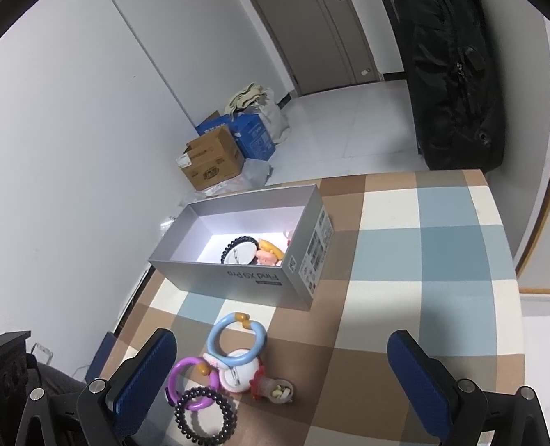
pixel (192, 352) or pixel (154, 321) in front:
Pixel (192, 352)
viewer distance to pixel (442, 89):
292 mm
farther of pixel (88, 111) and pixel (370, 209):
Pixel (88, 111)
